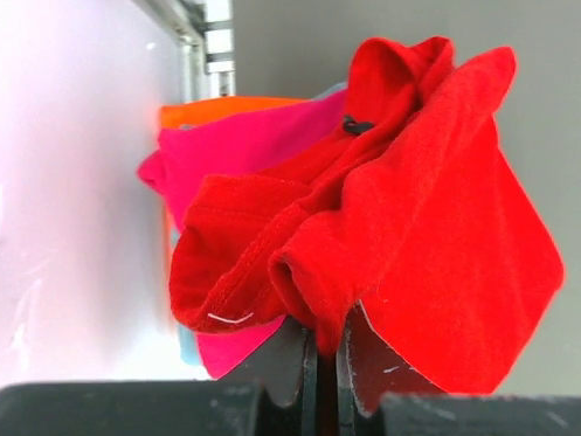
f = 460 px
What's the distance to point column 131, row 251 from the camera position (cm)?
36.7 centimeters

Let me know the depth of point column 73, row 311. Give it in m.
0.296 meters

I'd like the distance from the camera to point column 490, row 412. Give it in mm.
31 millimeters

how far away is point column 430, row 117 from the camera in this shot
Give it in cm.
17.6 centimeters

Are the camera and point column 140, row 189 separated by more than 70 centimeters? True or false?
false

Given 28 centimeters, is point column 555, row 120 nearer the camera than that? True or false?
false

